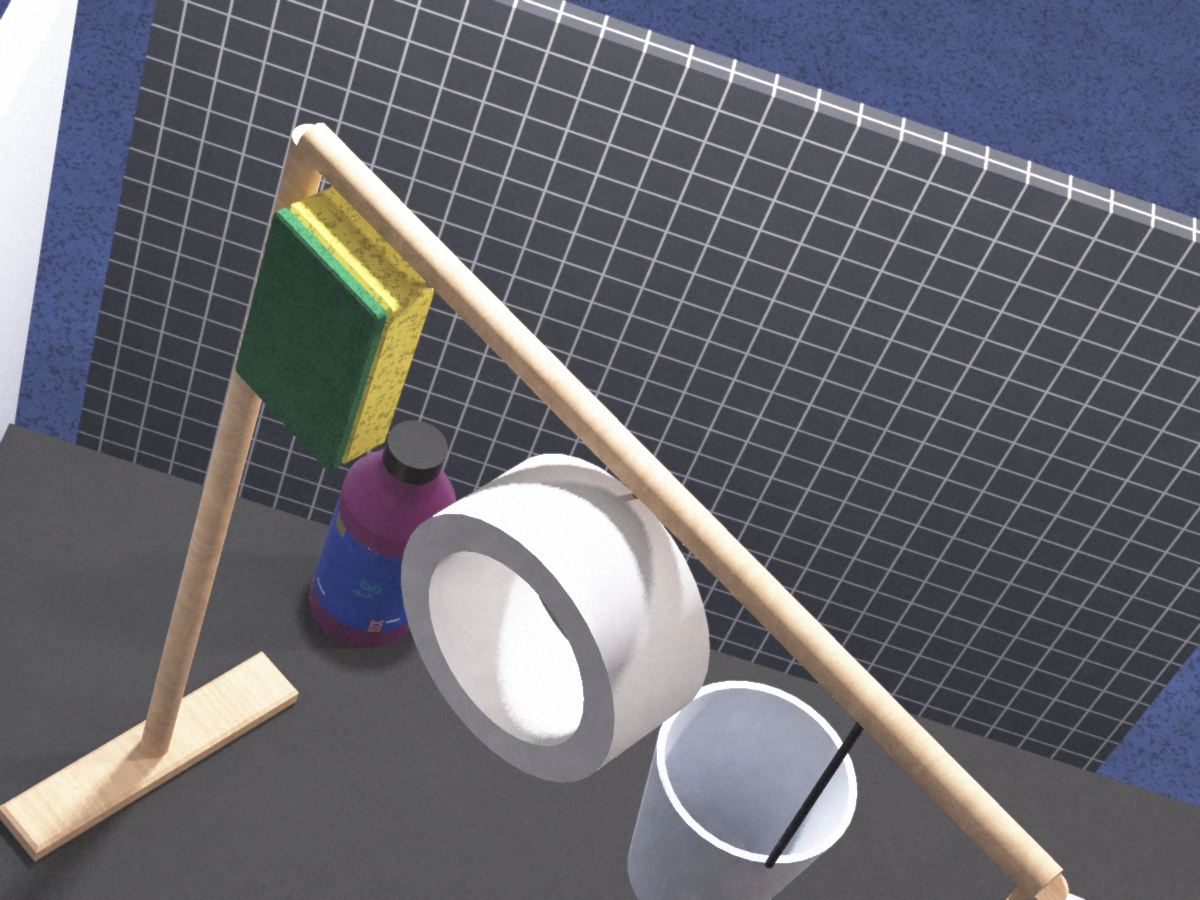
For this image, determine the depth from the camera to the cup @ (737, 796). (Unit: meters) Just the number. 0.969
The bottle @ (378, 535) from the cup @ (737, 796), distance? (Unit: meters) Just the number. 0.318
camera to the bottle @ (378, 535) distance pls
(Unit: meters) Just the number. 1.225
